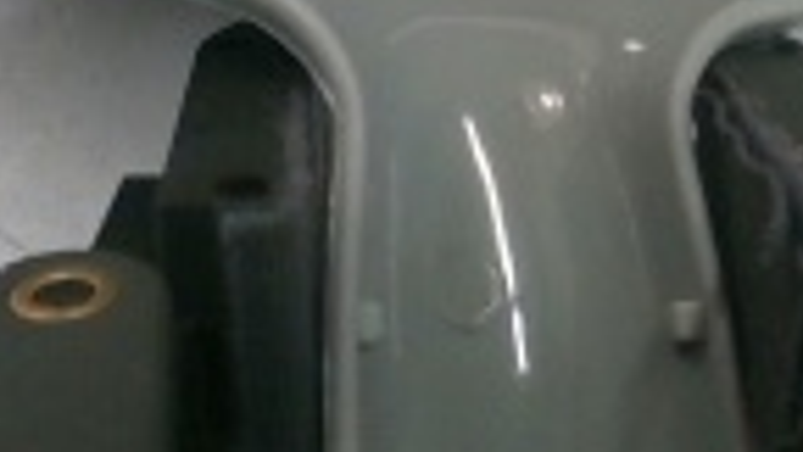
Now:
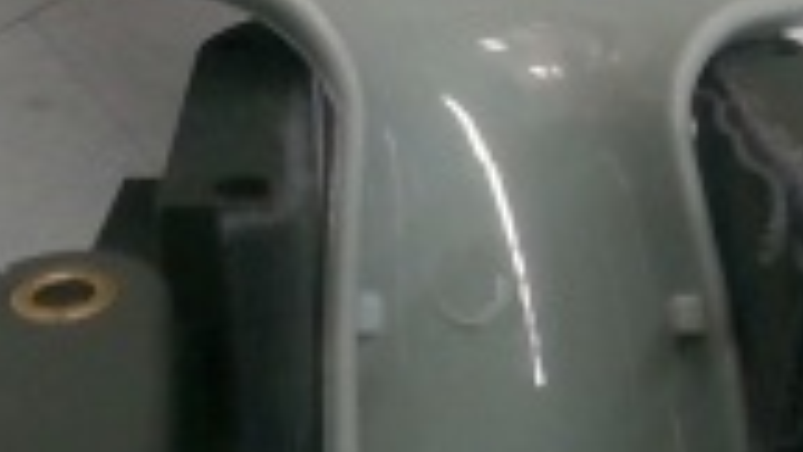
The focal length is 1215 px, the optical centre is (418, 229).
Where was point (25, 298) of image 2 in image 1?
on the gripper
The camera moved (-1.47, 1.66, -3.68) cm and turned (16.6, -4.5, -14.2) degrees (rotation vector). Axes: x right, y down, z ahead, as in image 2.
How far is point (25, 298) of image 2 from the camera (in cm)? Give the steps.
In image 1: it moves with the camera, so can't triangulate
Depth ≈ 7.7 cm
